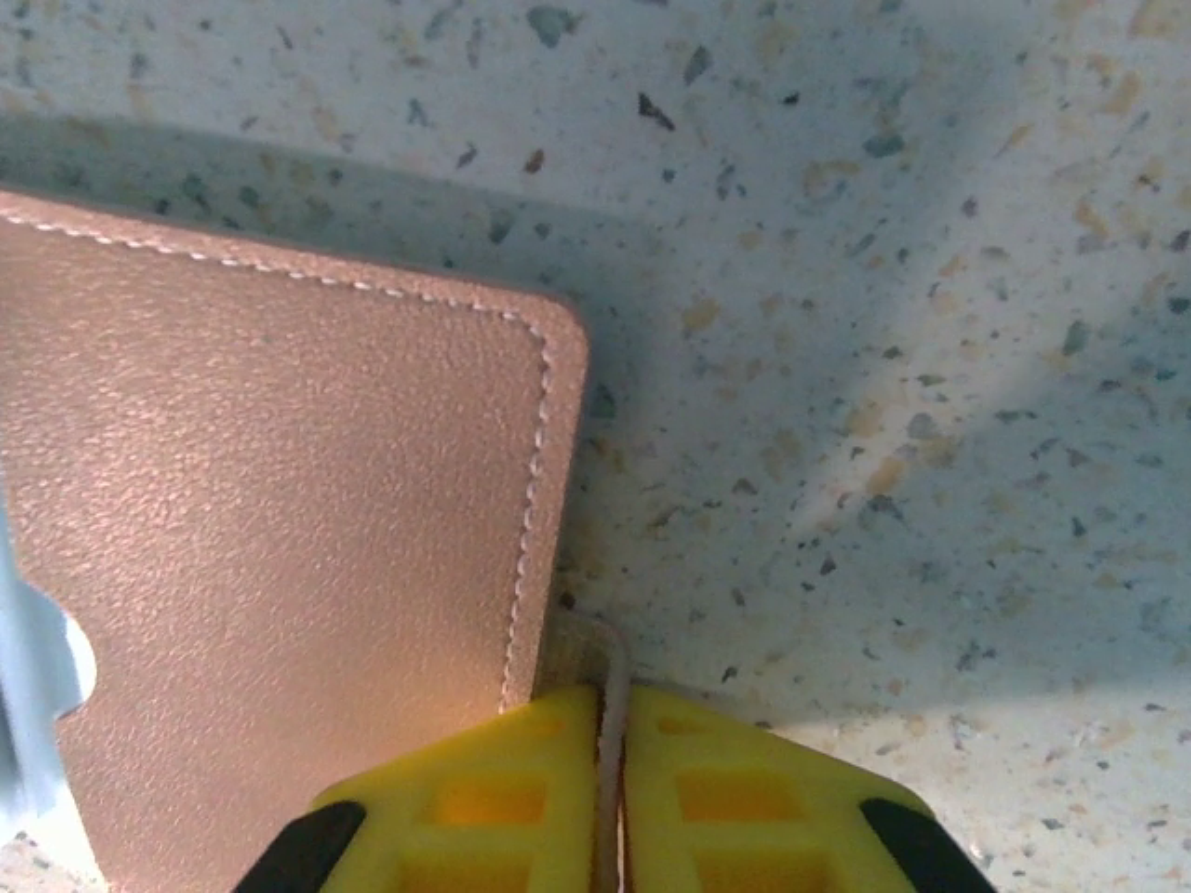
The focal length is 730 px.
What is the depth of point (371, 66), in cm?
6.8
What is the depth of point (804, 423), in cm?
7.6
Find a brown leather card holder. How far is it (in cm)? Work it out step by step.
Pixel: (287, 460)
Endpoints: (14, 533), (541, 618)
Size in the image = sqrt((541 - 14)^2 + (618 - 533)^2) = 534 px
Real size: about 6.1 cm
Distance = focal length * real size / size in the image = 730 * 6.1 / 534 = 8.3 cm
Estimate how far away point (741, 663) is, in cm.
8.9
